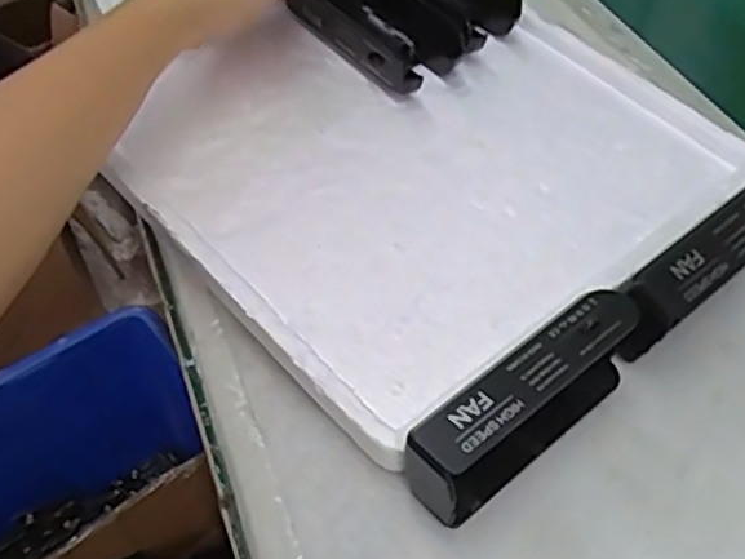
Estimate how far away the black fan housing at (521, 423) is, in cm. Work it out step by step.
Edge pixels: (414, 496), (633, 303)
Physical size ≈ 11.2 cm
Size in pixels = √((633 − 414)² + (496 − 303)²) = 292 px
Focal length ≈ 780 px
Distance = focal length × physical size / size in pixels = 780 × 11.2 / 292 = 29.9 cm
